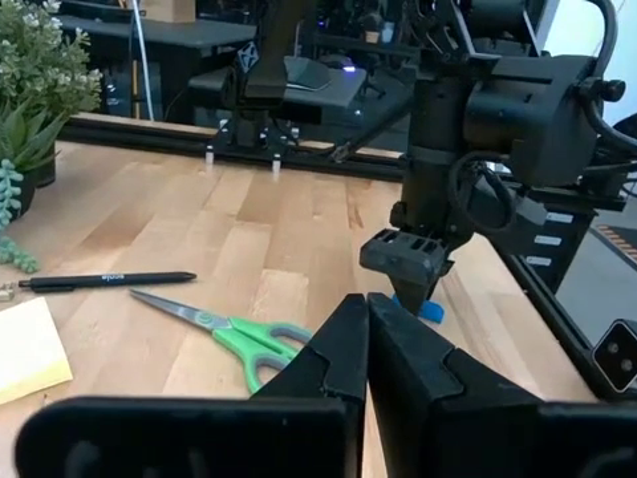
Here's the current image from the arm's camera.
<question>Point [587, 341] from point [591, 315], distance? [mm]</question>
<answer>About 1804 mm.</answer>
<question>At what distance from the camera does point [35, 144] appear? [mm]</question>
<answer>About 434 mm.</answer>
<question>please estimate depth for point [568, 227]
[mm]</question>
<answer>About 727 mm.</answer>
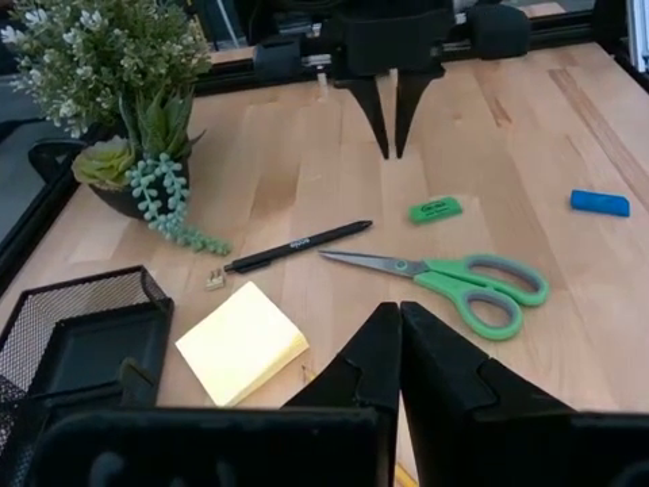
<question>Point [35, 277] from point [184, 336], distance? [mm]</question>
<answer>About 210 mm.</answer>
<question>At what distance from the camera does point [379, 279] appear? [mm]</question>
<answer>About 375 mm.</answer>
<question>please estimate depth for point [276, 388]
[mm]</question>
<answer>About 322 mm.</answer>
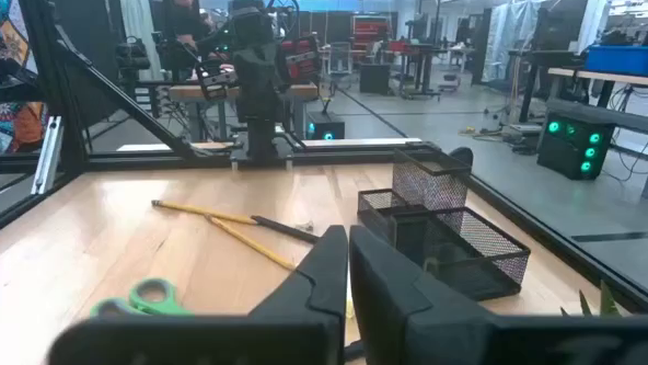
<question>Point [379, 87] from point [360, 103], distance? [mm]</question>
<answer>About 371 mm.</answer>
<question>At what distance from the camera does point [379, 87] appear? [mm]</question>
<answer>About 4993 mm.</answer>
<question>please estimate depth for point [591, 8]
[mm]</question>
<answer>About 3390 mm.</answer>
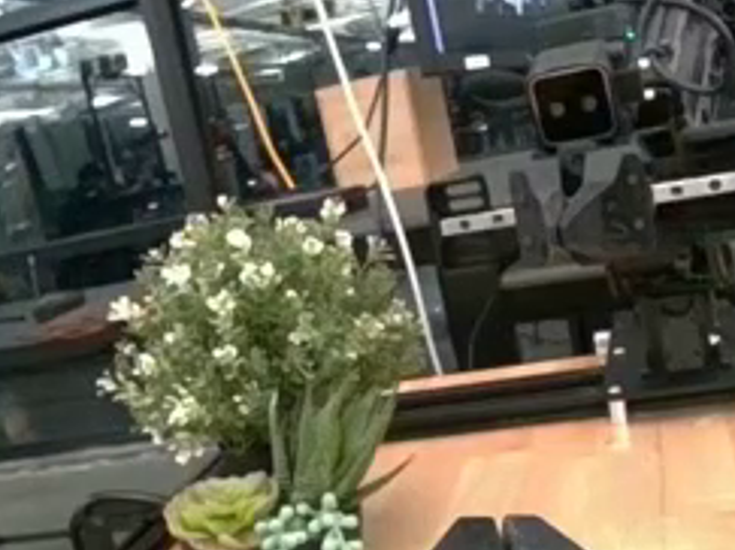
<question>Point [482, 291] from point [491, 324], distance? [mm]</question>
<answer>About 38 mm.</answer>
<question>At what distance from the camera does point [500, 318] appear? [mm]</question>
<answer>About 1089 mm.</answer>
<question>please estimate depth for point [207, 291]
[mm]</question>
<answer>About 590 mm.</answer>
